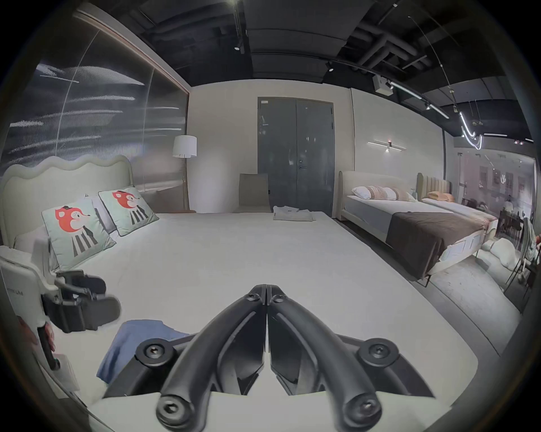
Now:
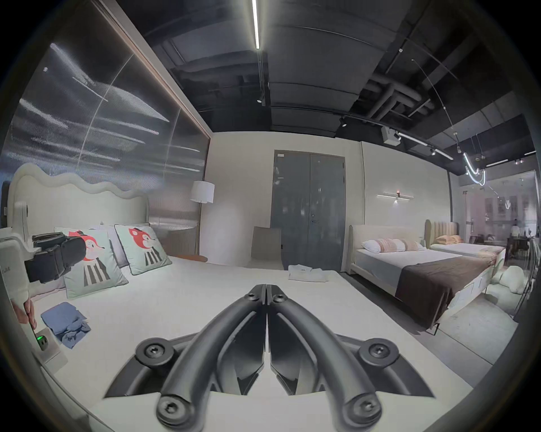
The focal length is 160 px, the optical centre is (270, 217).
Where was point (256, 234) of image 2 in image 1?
[243, 181]
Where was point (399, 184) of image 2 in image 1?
[391, 134]
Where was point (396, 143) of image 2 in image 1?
[389, 93]
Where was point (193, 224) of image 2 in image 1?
[180, 182]
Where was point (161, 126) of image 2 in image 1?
[136, 90]
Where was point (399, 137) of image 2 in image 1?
[391, 86]
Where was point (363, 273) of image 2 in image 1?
[353, 218]
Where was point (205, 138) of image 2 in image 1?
[184, 94]
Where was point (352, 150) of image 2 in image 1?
[341, 97]
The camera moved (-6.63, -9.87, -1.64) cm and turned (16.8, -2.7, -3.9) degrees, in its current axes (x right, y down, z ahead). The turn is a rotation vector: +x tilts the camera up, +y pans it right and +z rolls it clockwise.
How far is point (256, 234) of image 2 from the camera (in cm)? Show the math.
In image 1: (243, 181)
Lens distortion: small
Corrected for the turn = (243, 181) rotated by (-16.8, 2.7, 3.9) degrees = (252, 227)
Shift in y = 227 - 234 = -7 px, too small to triangulate
Estimated depth ≈ 209.3 cm
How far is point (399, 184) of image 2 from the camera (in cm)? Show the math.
In image 1: (391, 134)
Lens distortion: too large to triangulate
Estimated depth ≈ 287.4 cm
